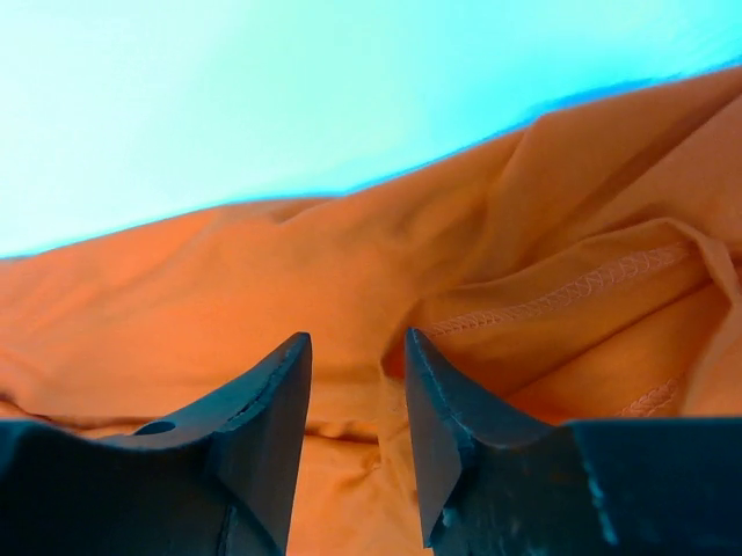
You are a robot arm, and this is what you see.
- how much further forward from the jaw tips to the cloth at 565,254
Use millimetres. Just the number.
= 19
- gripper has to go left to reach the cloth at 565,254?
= No.
